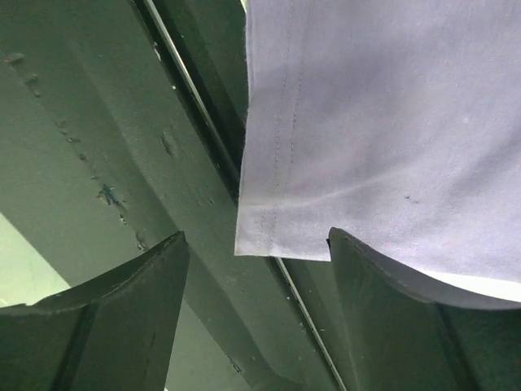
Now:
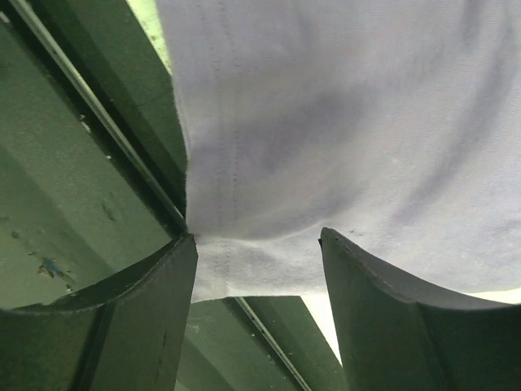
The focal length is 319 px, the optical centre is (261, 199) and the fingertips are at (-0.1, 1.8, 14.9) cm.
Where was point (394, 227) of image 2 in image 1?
[455, 197]
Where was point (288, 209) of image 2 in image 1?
[341, 161]
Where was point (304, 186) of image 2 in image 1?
[362, 138]
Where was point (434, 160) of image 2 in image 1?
[511, 123]
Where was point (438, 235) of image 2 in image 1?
[505, 212]
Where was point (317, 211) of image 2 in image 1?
[371, 169]
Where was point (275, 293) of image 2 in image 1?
[317, 255]
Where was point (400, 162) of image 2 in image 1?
[471, 122]
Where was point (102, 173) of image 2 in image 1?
[166, 104]
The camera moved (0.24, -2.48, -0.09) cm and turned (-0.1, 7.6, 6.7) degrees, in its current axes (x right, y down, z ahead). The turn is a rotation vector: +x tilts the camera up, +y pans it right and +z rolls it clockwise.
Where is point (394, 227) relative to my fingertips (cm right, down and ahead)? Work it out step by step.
Same point in image 1: (455, 197)
Lens distortion: small
With the camera's turn undone = (455, 197) rotated by (0.1, -7.6, -6.7) degrees = (400, 178)
Parallax in y = 178 - 227 = -49 px
Pixels from centre = 178 - 199 = -21 px
Depth = (focal length × move down - pixels from centre × move ahead) / parallax = (319 × (-2.48) - (-21) × (-0.09)) / (-49) = (-791.12 - 1.89) / (-49) = -793.01 / (-49) = 16.2 cm
Right of the camera = (x - centre x) × depth / focal length = (394 - 261) × 16.2 / 319 = 6.8 cm
Down from the camera = (y - centre y) × depth / focal length = (227 - 199) × 16.2 / 319 = 1.4 cm
From the fingertips = (right, down, depth) - fingertips = (6.8, 1.4, 16.2) - (-0.1, 1.8, 14.9) = (6.9, -0.4, 1.3) cm
Would closing now pinch that exact spot? no
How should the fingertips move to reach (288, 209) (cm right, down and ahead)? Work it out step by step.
Same point in image 1: (341, 161)
Lens distortion: small
With the camera's turn undone = (341, 161) rotated by (0.1, -7.6, -6.7) degrees = (292, 155)
Parallax in y = 155 - 209 = -54 px
Pixels from centre = 155 - 199 = -44 px
Depth = (focal length × move down - pixels from centre × move ahead) / parallax = (319 × (-2.48) - (-44) × (-0.09)) / (-54) = (-791.12 - 3.96) / (-54) = -795.08 / (-54) = 14.7 cm
Right of the camera = (x - centre x) × depth / focal length = (288 - 261) × 14.7 / 319 = 1.2 cm
Down from the camera = (y - centre y) × depth / focal length = (209 - 199) × 14.7 / 319 = 0.5 cm
From the fingertips = (right, down, depth) - fingertips = (1.2, 0.5, 14.7) - (-0.1, 1.8, 14.9) = (1.3, -1.3, -0.2) cm
Would closing now pinch that exact spot? maybe
